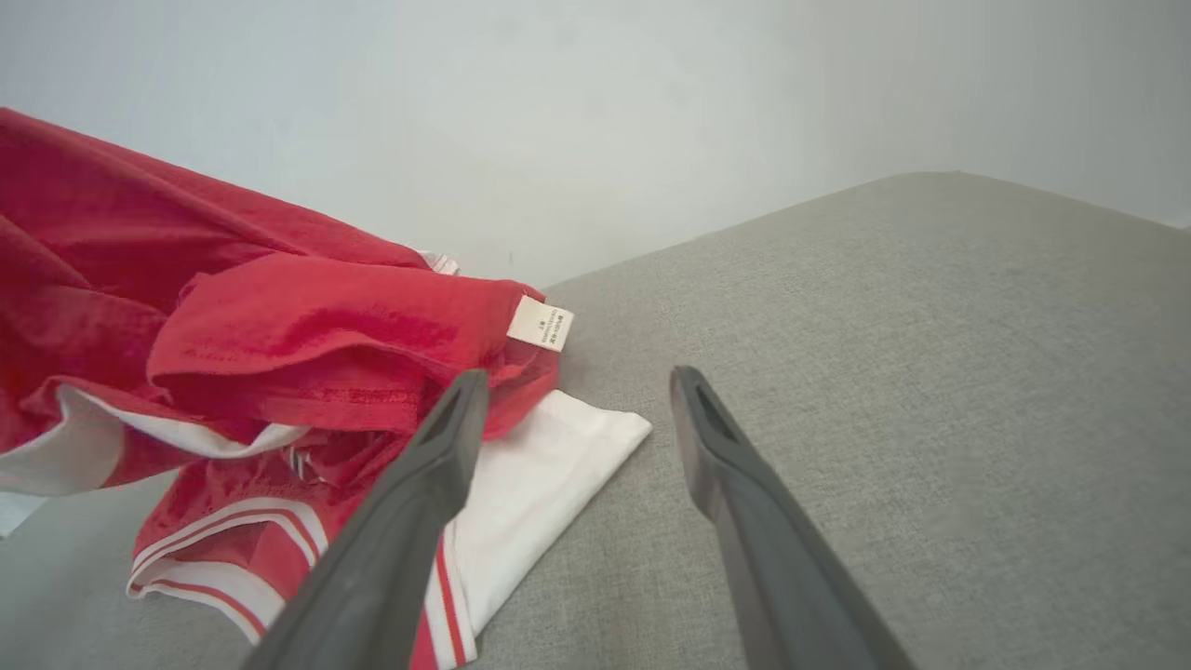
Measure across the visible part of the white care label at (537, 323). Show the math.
Real span: about 3.2 cm
Endpoints: (513, 314), (567, 334)
Apparent span = sqrt((567 - 513)^2 + (334 - 314)^2) = 58 px
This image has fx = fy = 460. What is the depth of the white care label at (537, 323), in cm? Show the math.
Distance = focal length * real span / apparent span = 460 * 3.2 / 58 = 25.4 cm
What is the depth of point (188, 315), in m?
0.195
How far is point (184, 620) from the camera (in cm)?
23.3
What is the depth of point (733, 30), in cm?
52.9
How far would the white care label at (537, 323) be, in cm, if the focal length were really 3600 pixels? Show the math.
Distance = focal length * real span / apparent span = 3600 * 3.2 / 58 = 198.6 cm
